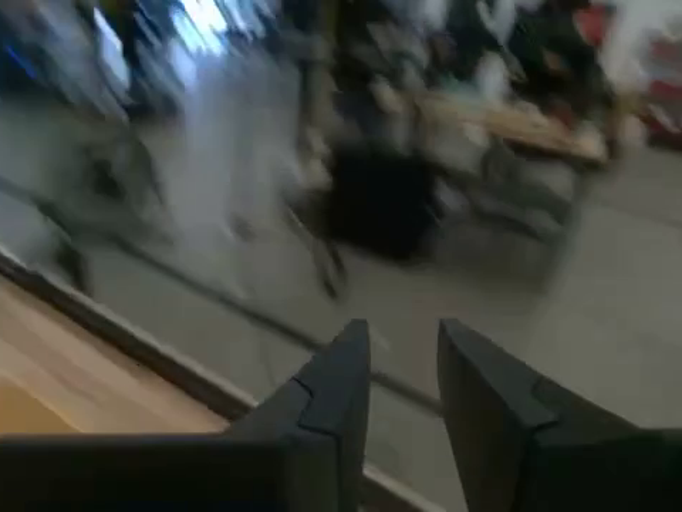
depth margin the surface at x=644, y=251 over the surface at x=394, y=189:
69 cm
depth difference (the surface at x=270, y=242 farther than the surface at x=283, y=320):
64 cm
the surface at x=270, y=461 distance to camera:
3 cm
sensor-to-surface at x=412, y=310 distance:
227 cm
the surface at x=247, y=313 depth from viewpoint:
213 cm
